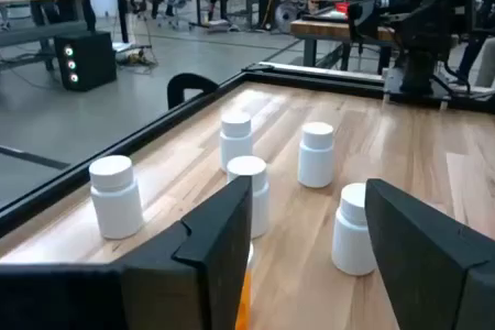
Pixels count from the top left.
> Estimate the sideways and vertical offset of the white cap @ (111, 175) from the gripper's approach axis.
Shift 158 millimetres to the left and 82 millimetres down.
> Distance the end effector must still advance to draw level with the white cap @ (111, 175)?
Approximately 179 millimetres.
